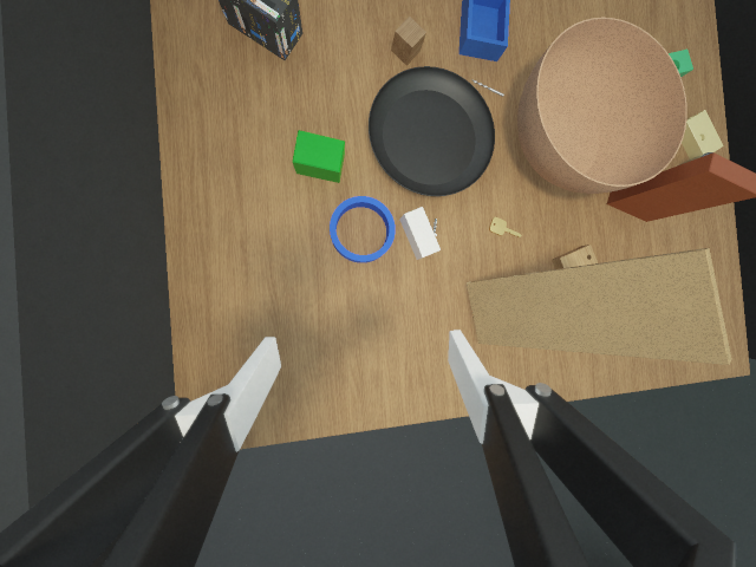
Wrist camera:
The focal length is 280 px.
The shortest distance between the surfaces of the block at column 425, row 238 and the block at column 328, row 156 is 4.1 inches.
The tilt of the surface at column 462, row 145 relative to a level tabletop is 0 deg.
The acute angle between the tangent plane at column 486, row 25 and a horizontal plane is 0 deg.
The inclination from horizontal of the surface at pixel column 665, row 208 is 90 deg.
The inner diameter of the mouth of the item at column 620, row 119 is 8.9 inches.
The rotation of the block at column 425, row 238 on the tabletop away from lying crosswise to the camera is 66 deg.
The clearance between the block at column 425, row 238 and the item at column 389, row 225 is 0.6 inches.
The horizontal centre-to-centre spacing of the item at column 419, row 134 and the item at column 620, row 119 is 8.9 inches.
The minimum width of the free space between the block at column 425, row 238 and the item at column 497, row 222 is 4.0 inches.
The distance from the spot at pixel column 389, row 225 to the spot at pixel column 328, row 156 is 4.8 inches.
